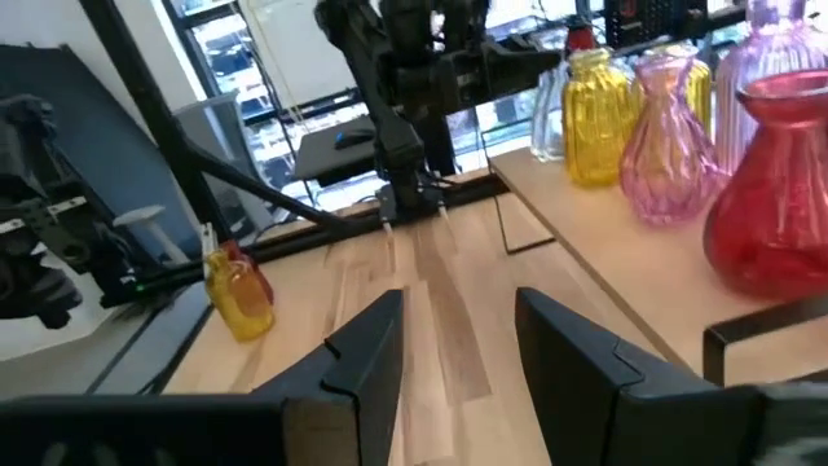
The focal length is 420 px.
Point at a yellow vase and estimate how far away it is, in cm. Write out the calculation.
Position in the image: (599, 105)
Opposite edges: (599, 49), (599, 185)
Span in the image = 185 − 49 = 136 px
True span ≈ 11.4 cm
Distance from the camera = focal length × true span ÷ span in the image = 420 × 11.4 ÷ 136 = 35.2 cm
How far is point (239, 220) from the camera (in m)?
1.92
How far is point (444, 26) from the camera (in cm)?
46.3
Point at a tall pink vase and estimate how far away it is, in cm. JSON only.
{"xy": [783, 47], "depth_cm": 24.5}
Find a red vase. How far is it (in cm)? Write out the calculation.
Position in the image: (766, 228)
Opposite edges: (765, 78), (765, 297)
Span in the image = 297 − 78 = 219 px
True span ≈ 10.4 cm
Distance from the camera = focal length × true span ÷ span in the image = 420 × 10.4 ÷ 219 = 19.9 cm
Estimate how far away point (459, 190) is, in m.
0.83
